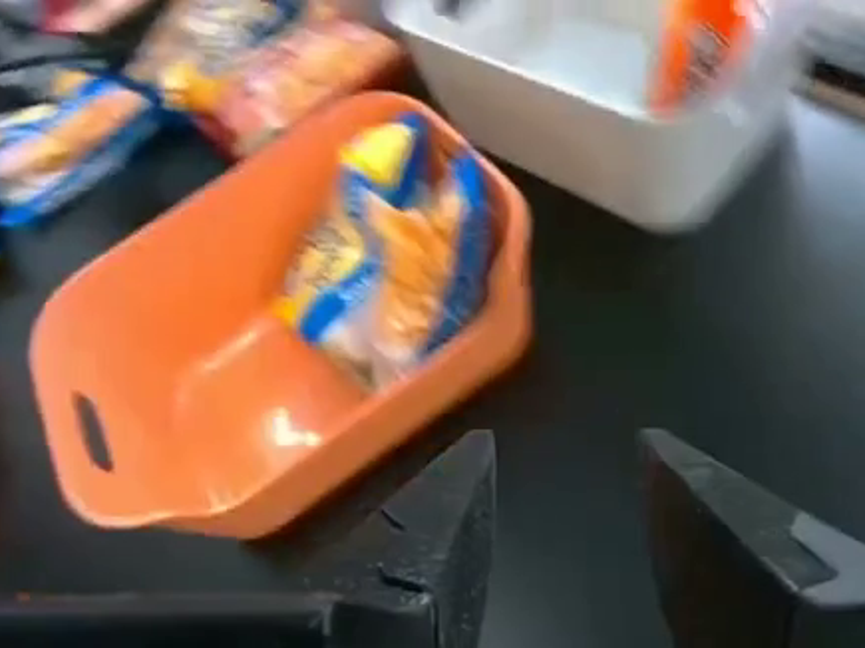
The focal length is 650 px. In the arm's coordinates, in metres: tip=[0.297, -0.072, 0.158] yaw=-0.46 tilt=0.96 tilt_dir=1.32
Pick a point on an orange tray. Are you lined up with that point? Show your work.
Orange tray: pixel (211, 426)
Going straight down, the gripper lands at: (667, 632)
Error right in the image ≈ -0.214 m
Error up in the image ≈ 0.104 m
Image right, in the arm's axes = (cos(yaw), sin(yaw)) = (cos(-0.46), sin(-0.46)) = (0.896, -0.444)
Image up, in the arm's axes = (-sin(yaw), cos(yaw)) = (0.444, 0.896)
Move = error right * image right + error up * image up = -0.214 * (0.896, -0.444) + 0.104 * (0.444, 0.896) = (-0.146, 0.188) m
Target = tip + move = (0.297, -0.072) + (-0.146, 0.188) = (0.151, 0.116) m
Length of the move = sqrt((-0.146)^2 + 0.188^2) = 0.238 m
Lined up (within 0.02 m)? 0.238 >= 0.02, so no
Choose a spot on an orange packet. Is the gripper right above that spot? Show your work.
Orange packet: pixel (706, 38)
Going straight down, the gripper lands at: (667, 632)
Error right in the image ≈ 0.047 m
Error up in the image ≈ 0.183 m
Image right, in the arm's axes = (cos(yaw), sin(yaw)) = (cos(-0.46), sin(-0.46)) = (0.896, -0.444)
Image up, in the arm's axes = (-sin(yaw), cos(yaw)) = (0.444, 0.896)
Move = error right * image right + error up * image up = 0.047 * (0.896, -0.444) + 0.183 * (0.444, 0.896) = (0.123, 0.143) m
Target = tip + move = (0.297, -0.072) + (0.123, 0.143) = (0.420, 0.071) m
Length of the move = sqrt(0.123^2 + 0.143^2) = 0.189 m
Lined up (within 0.02 m)? 0.189 >= 0.02, so no
